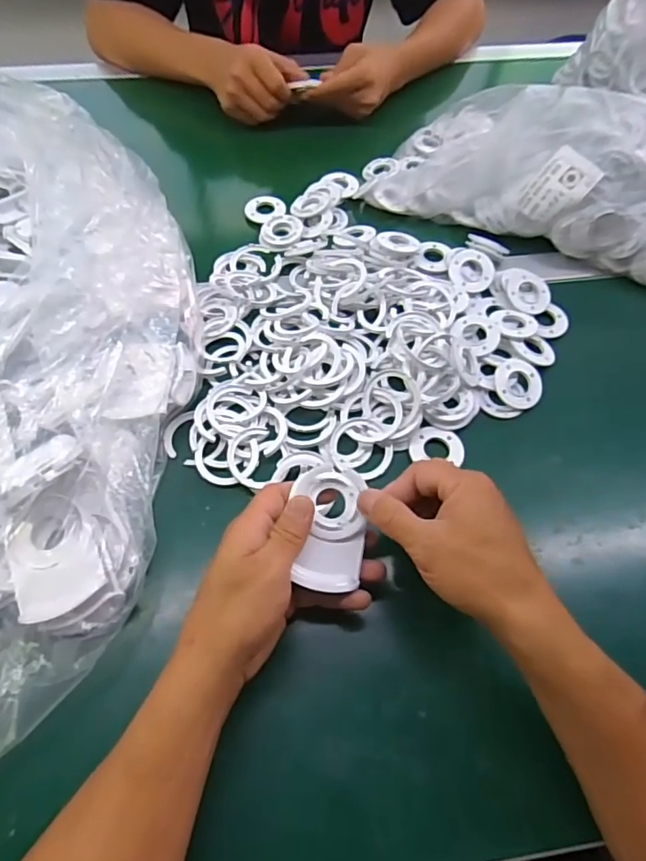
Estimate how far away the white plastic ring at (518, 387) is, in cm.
47.1
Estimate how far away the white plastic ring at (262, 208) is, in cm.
59.7
